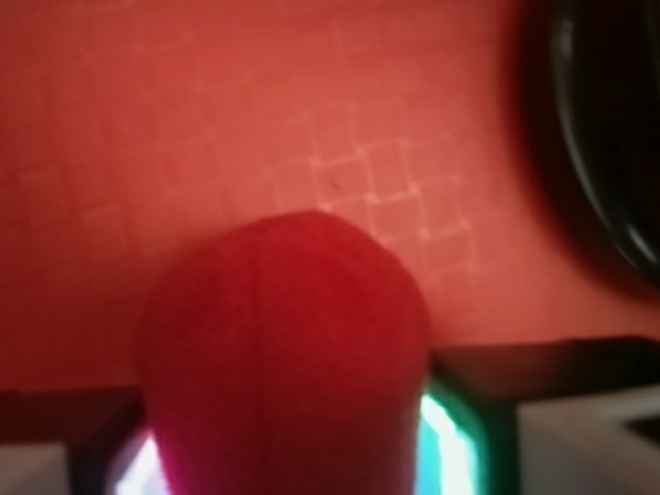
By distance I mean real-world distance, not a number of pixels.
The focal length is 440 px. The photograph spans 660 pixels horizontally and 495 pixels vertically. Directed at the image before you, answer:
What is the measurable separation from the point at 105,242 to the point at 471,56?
0.249ft

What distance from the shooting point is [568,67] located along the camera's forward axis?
0.261 ft

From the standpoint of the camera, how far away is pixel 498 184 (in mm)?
86

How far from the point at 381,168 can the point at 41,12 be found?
0.067 m

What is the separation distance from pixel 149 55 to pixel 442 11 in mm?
55

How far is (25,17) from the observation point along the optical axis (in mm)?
70

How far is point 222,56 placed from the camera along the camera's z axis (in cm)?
7.7

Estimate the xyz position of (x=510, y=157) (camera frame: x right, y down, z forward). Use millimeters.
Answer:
(35, -17, 87)

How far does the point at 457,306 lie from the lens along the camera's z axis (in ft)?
0.280

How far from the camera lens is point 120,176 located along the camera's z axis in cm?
7.3

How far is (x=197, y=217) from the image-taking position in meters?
0.076

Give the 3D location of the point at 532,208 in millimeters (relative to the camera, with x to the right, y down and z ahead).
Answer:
(40, -8, 88)

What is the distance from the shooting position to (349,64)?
8.1cm

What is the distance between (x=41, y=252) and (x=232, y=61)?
4.7 centimetres
